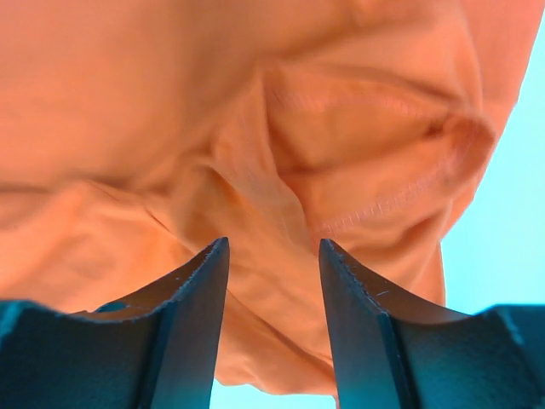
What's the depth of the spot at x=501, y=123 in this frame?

Maybe 18.1 centimeters.

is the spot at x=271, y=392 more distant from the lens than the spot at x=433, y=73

yes

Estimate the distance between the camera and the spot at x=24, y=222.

Looks like 18.0 centimeters.

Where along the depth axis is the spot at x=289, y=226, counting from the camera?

17.3 centimeters, roughly.

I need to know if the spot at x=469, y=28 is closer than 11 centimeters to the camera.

no

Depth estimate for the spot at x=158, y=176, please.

That's 17.6 centimeters.

